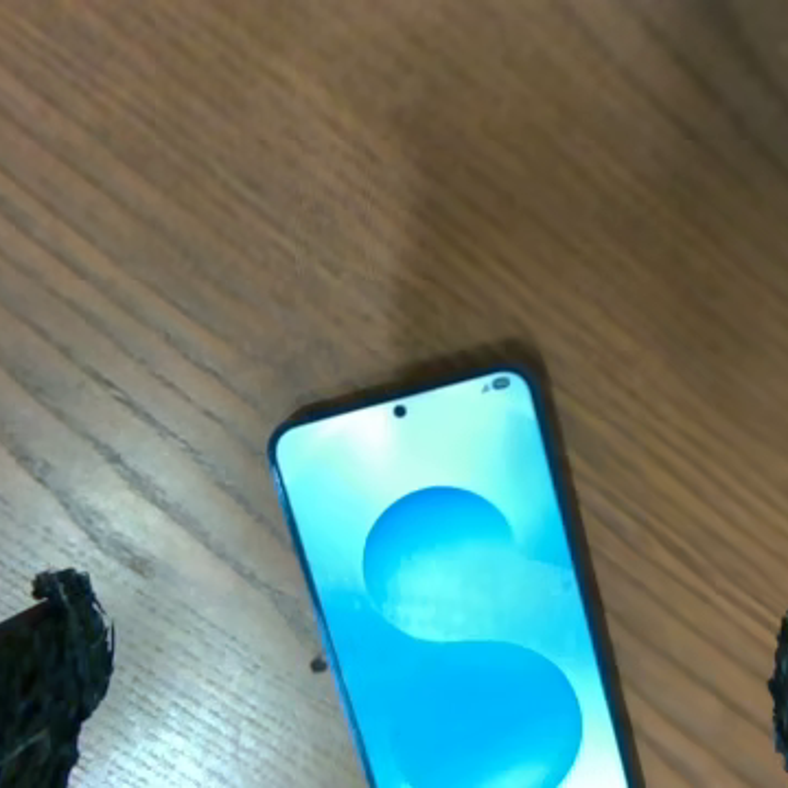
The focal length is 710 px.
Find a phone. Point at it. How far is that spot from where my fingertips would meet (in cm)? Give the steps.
Where the fingertips would meet: at (434, 647), depth ≈ 9.5 cm
Phone: at (427, 502), depth ≈ 19.9 cm
Ahead = object depth - fingertip depth = 19.9 - 9.5 = 10.4 cm
Right of the fingertips ≈ -0.3 cm
Down from the fingertips ≈ -0.4 cm
Distance = √(ahead² + right² + down²) = √(10.4² + (-0.3)² + (-0.4)²) = 10.4 cm
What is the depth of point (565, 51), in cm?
19.5
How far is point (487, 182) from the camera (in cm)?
19.7
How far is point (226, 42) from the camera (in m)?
0.187
